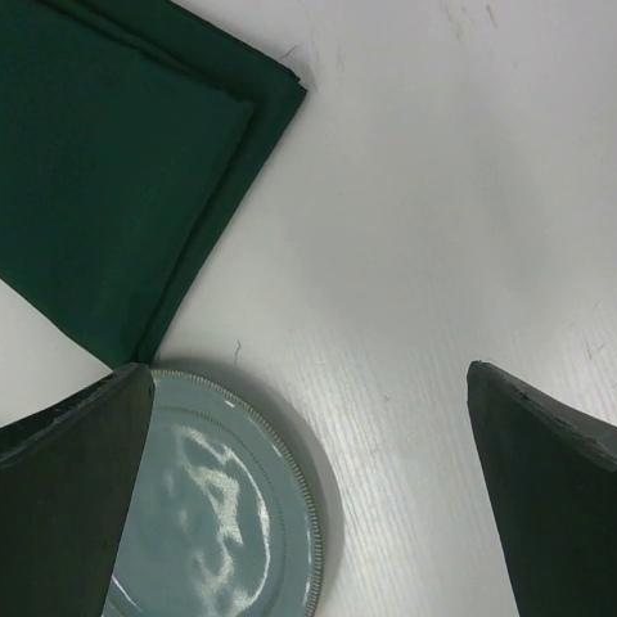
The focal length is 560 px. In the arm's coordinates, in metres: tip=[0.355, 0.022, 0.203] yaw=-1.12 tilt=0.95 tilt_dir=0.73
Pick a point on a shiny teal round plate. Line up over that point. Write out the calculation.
Shiny teal round plate: at (221, 543)
Going straight down, the gripper lands at: (425, 342)
Error right in the picture ≈ -0.137 m
Error up in the picture ≈ -0.138 m
Picture right, in the arm's axes = (cos(yaw), sin(yaw)) = (cos(-1.12), sin(-1.12)) = (0.436, -0.900)
Picture up, in the arm's axes = (-sin(yaw), cos(yaw)) = (0.900, 0.436)
Move = error right × picture right + error up × picture up = -0.137 × (0.436, -0.900) + (-0.138) × (0.900, 0.436) = (-0.184, 0.063) m
Goal = tip + move = (0.355, 0.022) + (-0.184, 0.063) = (0.171, 0.085) m
Length of the move = √((-0.184)² + 0.063²) = 0.194 m
Lined up before moving (within 0.02 m)? 0.194 ≥ 0.02, so no
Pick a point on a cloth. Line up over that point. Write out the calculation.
Cloth: at (71, 122)
Going straight down, the gripper lands at: (425, 342)
Error right in the picture ≈ -0.250 m
Error up in the picture ≈ 0.156 m
Picture right, in the arm's axes = (cos(yaw), sin(yaw)) = (cos(-1.12), sin(-1.12)) = (0.436, -0.900)
Picture up, in the arm's axes = (-sin(yaw), cos(yaw)) = (0.900, 0.436)
Move = error right × picture right + error up × picture up = -0.250 × (0.436, -0.900) + 0.156 × (0.900, 0.436) = (0.031, 0.293) m
Goal = tip + move = (0.355, 0.022) + (0.031, 0.293) = (0.386, 0.315) m
Length of the move = √(0.031² + 0.293²) = 0.295 m
Lined up before moving (within 0.02 m)? 0.295 ≥ 0.02, so no
